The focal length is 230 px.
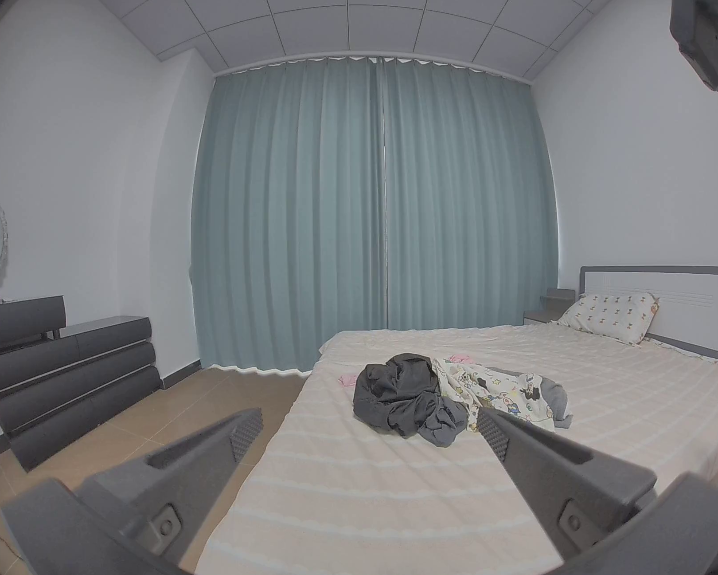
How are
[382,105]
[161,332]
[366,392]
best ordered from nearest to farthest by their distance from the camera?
[366,392]
[161,332]
[382,105]

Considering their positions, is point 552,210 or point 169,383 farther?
point 552,210

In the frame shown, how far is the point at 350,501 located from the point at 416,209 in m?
1.770

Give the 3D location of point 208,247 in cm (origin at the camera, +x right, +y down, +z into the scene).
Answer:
(-128.1, -34.4, 174.2)

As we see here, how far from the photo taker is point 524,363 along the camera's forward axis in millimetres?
774

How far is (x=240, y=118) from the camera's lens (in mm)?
1675

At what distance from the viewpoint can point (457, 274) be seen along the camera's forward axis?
1.732 metres

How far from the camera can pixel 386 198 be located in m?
1.685

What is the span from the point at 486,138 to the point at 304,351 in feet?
7.950

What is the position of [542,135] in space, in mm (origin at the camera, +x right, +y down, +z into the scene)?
(1812, -1551, 1637)

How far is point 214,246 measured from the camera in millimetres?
1742

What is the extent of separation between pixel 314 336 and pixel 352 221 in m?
0.941

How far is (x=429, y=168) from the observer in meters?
1.681

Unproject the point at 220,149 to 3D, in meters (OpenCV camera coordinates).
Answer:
(-1.238, -1.232, 1.688)

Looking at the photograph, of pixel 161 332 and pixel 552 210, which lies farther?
pixel 552 210

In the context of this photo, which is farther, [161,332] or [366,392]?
[161,332]

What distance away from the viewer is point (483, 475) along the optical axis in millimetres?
303

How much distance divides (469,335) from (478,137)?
67.11 inches

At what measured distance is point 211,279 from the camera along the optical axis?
69.19 inches

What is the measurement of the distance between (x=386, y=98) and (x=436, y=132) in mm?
531

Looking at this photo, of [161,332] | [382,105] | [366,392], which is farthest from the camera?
[382,105]

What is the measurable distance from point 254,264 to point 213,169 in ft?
3.140

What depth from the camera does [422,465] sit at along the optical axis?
35.7cm
